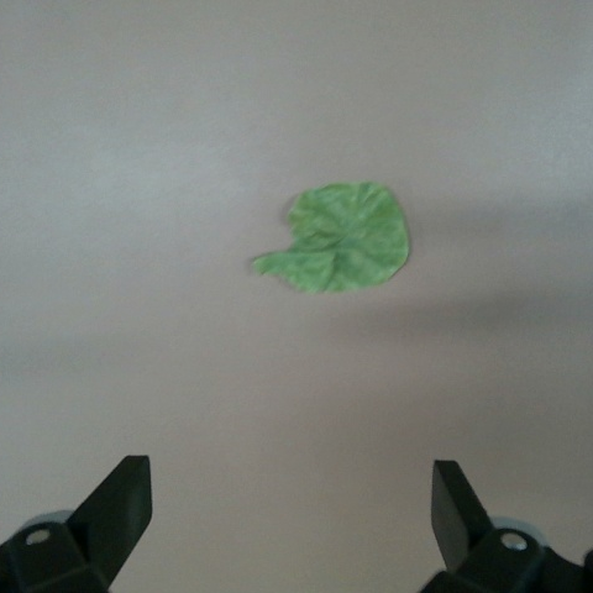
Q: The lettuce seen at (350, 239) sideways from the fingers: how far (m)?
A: 0.036 m right
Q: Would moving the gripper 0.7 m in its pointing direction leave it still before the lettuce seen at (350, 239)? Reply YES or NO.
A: NO
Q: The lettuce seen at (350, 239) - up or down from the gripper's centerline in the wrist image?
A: up
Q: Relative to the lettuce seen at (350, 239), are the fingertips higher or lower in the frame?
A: lower
